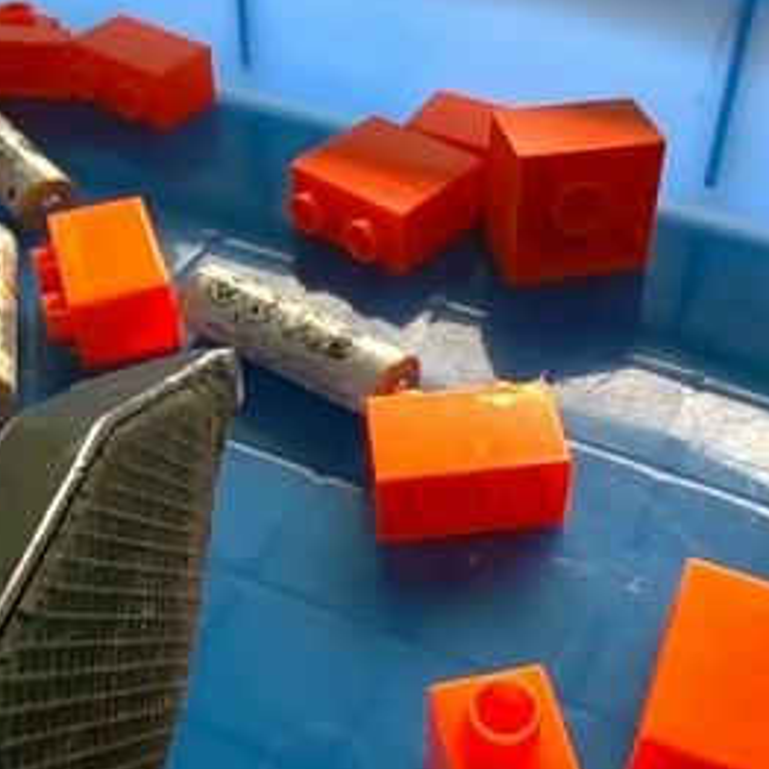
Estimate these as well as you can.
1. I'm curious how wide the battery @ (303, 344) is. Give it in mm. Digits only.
14
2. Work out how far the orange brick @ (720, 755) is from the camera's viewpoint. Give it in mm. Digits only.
156
